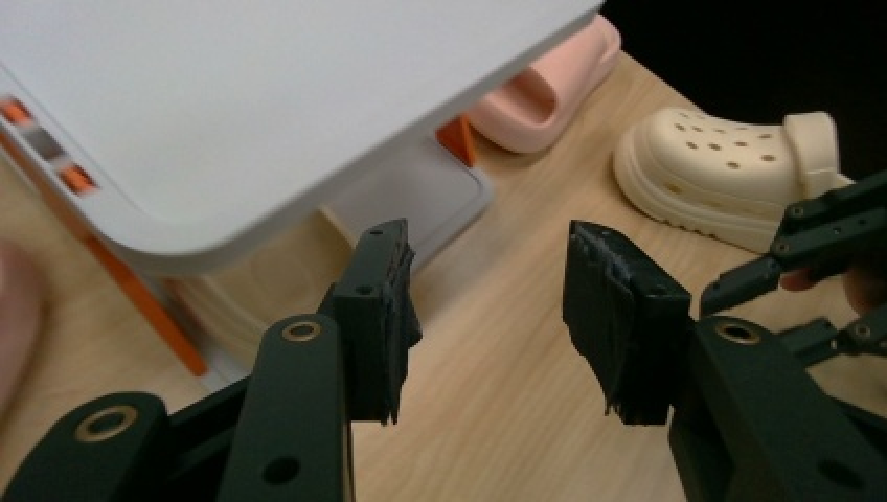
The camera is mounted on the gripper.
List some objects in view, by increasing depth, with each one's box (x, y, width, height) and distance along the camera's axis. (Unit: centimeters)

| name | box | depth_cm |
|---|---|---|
| pink clog | [0, 238, 44, 178] | 22.7 |
| beige clog | [613, 109, 238, 144] | 36.2 |
| pink clog | [467, 15, 154, 138] | 38.1 |

